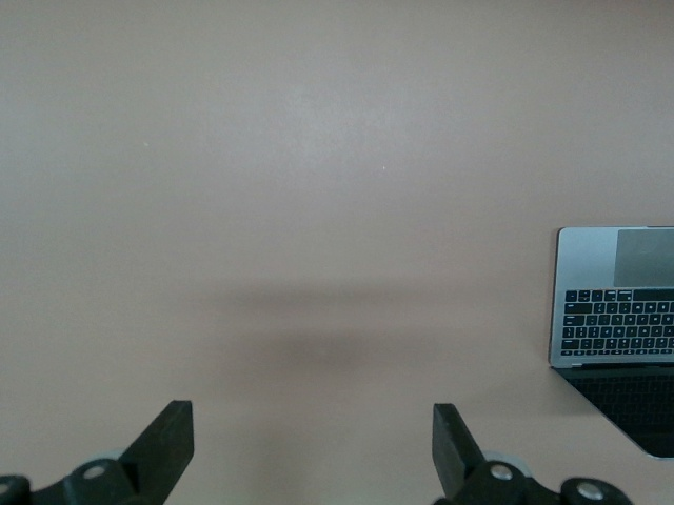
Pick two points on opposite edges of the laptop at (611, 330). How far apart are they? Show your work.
Real size ≈ 26.5 cm
Endpoints: (611, 227), (611, 421)
Apparent size = 421 - 227 = 194 px
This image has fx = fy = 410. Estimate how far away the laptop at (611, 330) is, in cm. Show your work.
Distance from the camera = focal length · real size / apparent size = 410 · 26.5 / 194 = 56.0 cm
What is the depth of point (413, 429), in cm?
62.7
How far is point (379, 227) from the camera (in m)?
0.58
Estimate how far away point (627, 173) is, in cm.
57.3
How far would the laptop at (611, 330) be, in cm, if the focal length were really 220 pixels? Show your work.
Distance from the camera = focal length · real size / apparent size = 220 · 26.5 / 194 = 30.1 cm
